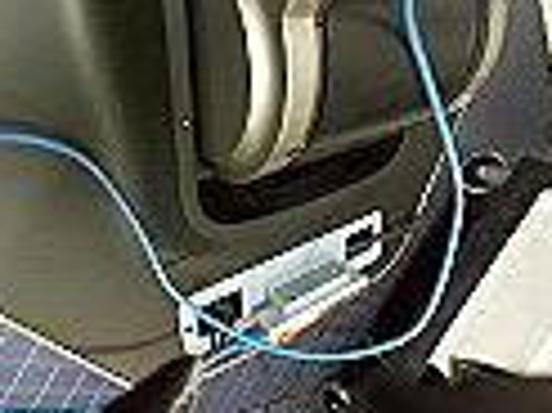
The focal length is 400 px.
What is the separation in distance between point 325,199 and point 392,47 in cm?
12.5

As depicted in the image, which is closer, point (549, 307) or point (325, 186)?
point (325, 186)

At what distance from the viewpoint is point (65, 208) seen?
0.668ft

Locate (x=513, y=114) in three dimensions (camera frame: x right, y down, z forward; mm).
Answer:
(731, -283, 1303)

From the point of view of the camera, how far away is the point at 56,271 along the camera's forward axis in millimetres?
209

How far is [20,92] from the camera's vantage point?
7.01 inches

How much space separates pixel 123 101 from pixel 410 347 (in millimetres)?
1017

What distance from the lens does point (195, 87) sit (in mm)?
198

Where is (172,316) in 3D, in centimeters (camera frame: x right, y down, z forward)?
(-7.1, 7.5, 26.9)

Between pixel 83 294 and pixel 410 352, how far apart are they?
0.980 metres

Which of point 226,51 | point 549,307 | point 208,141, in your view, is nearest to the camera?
point 226,51

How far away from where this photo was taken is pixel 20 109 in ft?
0.591

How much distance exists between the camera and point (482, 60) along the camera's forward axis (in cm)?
24.4

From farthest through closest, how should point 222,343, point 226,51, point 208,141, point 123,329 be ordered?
point 222,343, point 123,329, point 208,141, point 226,51

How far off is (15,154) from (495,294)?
1.067 m

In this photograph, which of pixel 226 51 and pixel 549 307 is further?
pixel 549 307

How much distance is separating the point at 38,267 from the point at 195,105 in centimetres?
11.8

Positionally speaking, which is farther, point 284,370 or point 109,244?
point 284,370

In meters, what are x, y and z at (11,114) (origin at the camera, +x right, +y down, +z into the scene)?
(-0.122, -0.043, 0.178)

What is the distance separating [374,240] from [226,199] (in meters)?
0.169

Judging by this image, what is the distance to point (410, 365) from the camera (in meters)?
1.019

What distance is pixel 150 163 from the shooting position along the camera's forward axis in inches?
8.55

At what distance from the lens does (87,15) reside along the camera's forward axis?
0.609 ft
